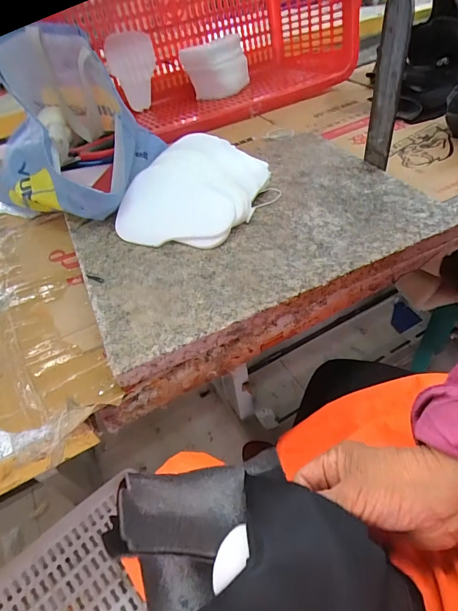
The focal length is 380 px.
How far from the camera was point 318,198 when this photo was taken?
457mm

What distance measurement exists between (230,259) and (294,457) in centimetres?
29.4

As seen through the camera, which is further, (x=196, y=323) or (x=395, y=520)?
(x=196, y=323)

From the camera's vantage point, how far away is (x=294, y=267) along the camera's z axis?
1.248ft

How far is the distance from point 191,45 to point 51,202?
1.980 ft

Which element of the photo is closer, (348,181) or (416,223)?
(416,223)

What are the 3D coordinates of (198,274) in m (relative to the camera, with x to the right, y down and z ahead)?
(-0.032, -0.032, 0.389)

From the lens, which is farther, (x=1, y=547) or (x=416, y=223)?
(x=1, y=547)

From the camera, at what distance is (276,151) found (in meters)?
0.569

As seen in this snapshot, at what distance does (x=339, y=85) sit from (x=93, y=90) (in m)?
0.498

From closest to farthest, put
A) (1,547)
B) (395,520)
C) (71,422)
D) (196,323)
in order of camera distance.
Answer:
(395,520) → (71,422) → (196,323) → (1,547)

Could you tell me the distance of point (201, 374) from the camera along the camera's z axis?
0.365 m

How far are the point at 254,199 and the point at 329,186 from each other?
100 millimetres

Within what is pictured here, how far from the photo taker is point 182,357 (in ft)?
1.120

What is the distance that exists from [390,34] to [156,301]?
383mm

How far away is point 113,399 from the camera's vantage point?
1.064 feet

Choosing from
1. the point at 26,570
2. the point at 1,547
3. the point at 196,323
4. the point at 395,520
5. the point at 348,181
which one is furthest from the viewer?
the point at 1,547

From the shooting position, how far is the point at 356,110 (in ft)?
2.326

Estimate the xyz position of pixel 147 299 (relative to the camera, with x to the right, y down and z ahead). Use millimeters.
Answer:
(-81, -6, 372)

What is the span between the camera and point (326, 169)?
0.503 meters

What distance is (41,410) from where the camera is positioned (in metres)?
0.320

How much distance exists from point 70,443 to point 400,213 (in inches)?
16.06

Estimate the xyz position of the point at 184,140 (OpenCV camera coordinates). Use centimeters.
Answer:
(-5.9, -21.9, 50.2)
